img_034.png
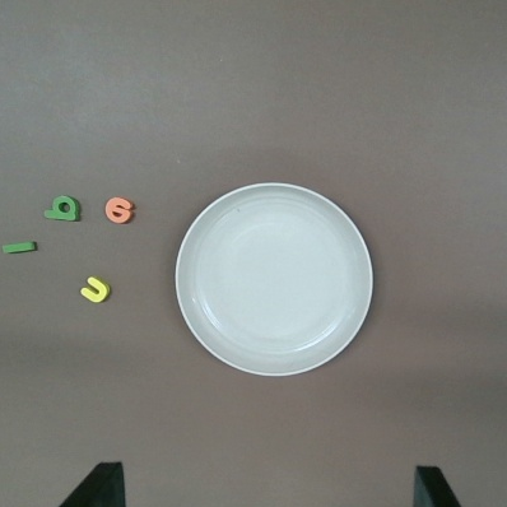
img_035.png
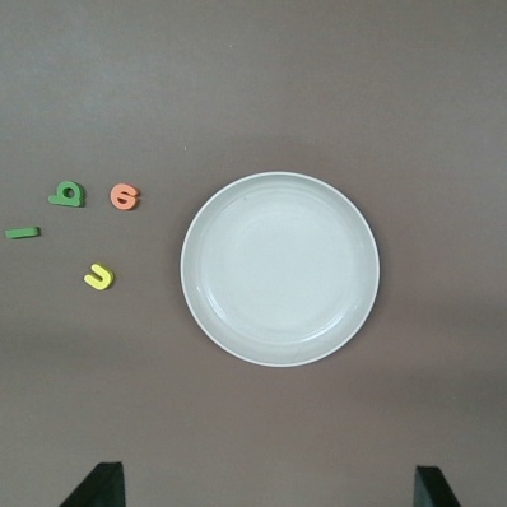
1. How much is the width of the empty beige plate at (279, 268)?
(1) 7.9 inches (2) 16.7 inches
1
